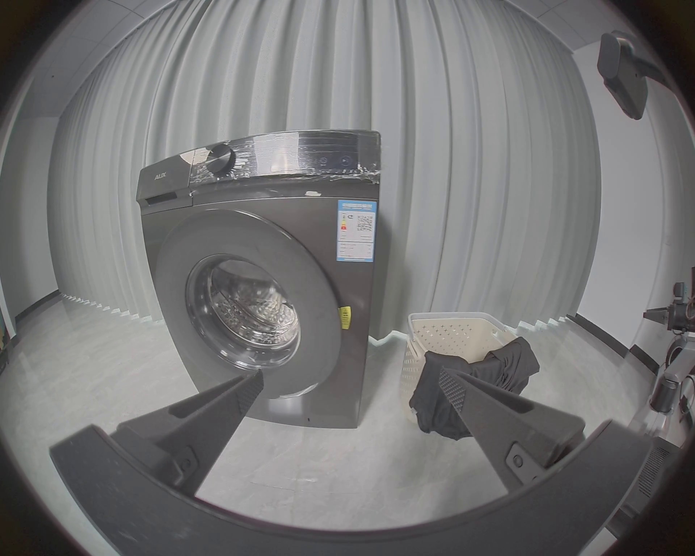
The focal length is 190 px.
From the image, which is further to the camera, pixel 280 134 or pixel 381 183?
pixel 381 183

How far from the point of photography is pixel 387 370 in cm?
83.2

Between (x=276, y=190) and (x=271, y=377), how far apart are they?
0.423m

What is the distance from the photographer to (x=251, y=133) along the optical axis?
698mm

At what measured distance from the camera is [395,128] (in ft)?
2.229

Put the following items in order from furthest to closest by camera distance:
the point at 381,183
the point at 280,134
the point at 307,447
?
the point at 381,183 → the point at 307,447 → the point at 280,134

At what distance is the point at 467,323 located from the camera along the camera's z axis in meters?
0.669

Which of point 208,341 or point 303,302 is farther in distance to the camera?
point 208,341

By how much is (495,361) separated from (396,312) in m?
0.621

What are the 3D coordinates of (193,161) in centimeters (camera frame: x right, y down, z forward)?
(-31.0, -23.5, 27.5)

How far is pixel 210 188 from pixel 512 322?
1721 millimetres

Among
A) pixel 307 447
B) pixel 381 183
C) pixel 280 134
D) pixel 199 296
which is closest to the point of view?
pixel 280 134

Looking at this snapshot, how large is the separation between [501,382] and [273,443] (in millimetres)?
751

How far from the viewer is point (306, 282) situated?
32.2cm

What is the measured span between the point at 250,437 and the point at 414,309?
956 mm

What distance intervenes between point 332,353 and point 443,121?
1046mm

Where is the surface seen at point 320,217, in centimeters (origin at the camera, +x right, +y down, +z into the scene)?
(-4.5, -10.5, 31.8)

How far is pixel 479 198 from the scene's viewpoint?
31.26 inches

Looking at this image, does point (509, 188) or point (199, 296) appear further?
point (509, 188)

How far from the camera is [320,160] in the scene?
281 millimetres

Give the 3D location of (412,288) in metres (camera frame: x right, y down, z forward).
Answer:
(0.356, 0.057, 0.982)

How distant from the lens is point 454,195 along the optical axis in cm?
83.3

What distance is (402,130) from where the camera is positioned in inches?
26.62
